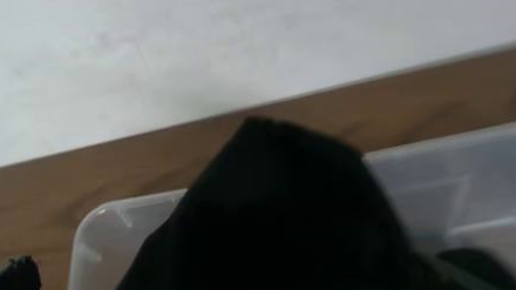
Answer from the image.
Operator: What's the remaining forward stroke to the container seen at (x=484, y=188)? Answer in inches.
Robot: 7
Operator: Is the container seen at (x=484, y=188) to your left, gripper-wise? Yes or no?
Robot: No
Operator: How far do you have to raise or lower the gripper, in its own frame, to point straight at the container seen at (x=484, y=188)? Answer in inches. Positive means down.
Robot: 4
